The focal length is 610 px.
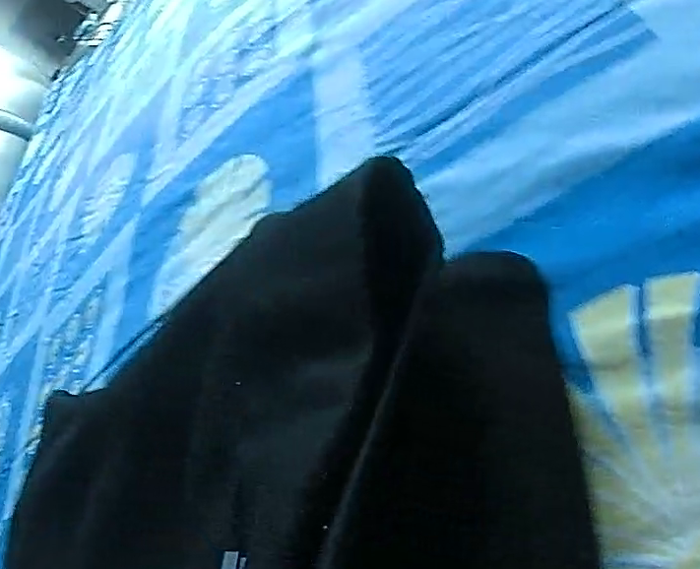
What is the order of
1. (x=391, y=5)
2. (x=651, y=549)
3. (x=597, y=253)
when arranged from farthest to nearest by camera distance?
(x=391, y=5)
(x=597, y=253)
(x=651, y=549)

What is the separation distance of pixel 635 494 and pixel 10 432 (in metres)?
0.628

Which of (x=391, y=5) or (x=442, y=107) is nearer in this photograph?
(x=442, y=107)

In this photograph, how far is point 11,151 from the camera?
57.54 inches

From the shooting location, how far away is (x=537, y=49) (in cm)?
25.0

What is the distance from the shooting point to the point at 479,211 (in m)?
0.229

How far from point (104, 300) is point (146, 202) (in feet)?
0.327

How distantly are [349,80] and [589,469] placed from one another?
274 millimetres

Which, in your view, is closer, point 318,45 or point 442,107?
point 442,107

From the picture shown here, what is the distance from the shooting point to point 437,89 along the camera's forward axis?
0.287 meters

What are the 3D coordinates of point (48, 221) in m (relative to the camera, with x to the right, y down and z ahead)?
(-0.466, -0.118, 0.870)

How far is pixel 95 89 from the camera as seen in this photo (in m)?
1.139

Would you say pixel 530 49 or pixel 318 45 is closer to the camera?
pixel 530 49

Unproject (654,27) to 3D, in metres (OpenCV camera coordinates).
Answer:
(0.122, -0.109, 0.207)

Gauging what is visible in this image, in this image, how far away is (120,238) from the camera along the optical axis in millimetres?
537

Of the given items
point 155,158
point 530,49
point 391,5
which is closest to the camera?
point 530,49

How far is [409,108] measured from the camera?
0.296 metres

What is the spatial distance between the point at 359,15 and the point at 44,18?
2.523m

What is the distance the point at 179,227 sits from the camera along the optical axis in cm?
43.7

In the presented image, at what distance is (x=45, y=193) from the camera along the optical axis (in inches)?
39.25

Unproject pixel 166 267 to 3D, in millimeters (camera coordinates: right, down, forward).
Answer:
(-130, -15, 422)

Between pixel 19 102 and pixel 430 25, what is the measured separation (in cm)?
164.0

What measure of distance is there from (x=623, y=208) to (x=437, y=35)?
0.172 metres
